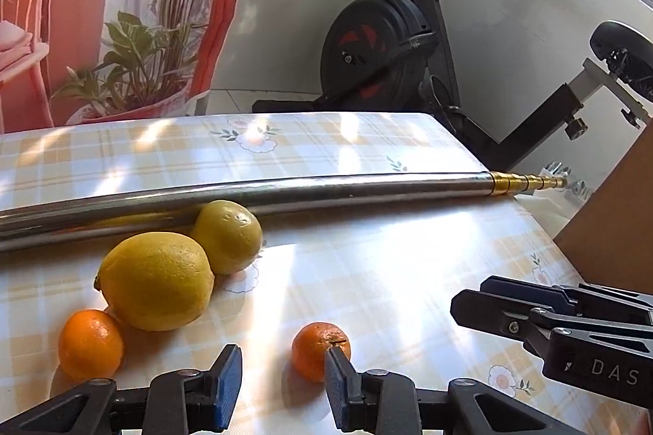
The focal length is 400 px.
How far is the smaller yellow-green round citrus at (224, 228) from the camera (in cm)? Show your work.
Actual size ≈ 4.6 cm
Edge pixels: (209, 203), (248, 266)
Size in pixels = √((248 - 209)² + (266 - 203)²) = 74 px
Distance = focal length · actual size / size in pixels = 400 · 4.6 / 74 = 24.9 cm
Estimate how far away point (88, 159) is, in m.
0.307
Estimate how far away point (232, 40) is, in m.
1.253
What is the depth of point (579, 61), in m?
0.817
